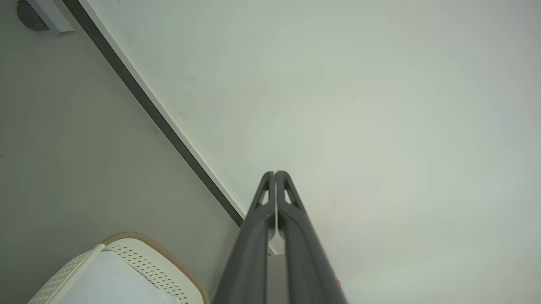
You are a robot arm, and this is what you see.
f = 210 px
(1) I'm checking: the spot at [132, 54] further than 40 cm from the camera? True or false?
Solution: true
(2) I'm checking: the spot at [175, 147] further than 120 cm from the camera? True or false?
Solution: false
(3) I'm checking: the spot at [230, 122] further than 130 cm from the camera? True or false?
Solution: false
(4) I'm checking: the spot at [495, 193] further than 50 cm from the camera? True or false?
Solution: true
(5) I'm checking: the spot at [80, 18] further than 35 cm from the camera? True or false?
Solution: true
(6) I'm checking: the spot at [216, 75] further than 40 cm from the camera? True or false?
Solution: true
